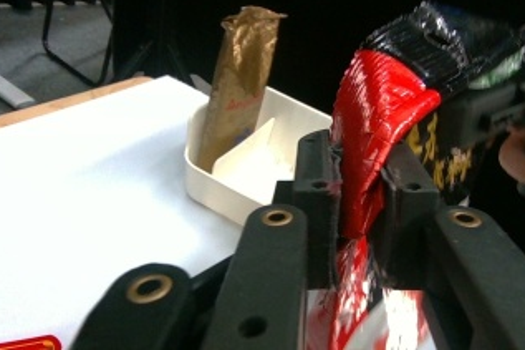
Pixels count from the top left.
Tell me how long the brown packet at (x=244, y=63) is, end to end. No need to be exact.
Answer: Approximately 6 inches.
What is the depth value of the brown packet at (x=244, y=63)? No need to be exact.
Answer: I'd say 14 inches.
